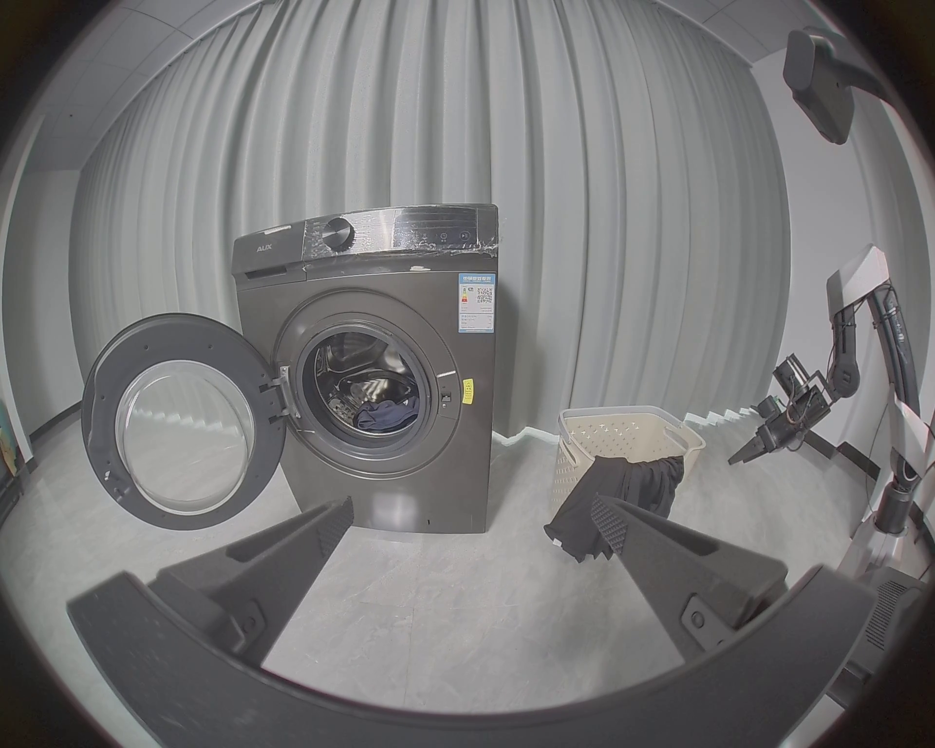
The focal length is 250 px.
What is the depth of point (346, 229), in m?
0.398
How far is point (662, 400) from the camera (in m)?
1.134
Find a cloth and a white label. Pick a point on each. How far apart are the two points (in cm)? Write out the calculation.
Cloth: at (644, 484), depth ≈ 46.6 cm
White label: at (475, 287), depth ≈ 45.0 cm
Difference across the image ≈ 55.7 cm
Depth difference = 46.6 − 45.0 = 1.6 cm
Total distance = √(difference across the image² + depth difference²) = √(55.7² + 1.6²) = 55.7 cm
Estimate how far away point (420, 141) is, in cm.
73.9
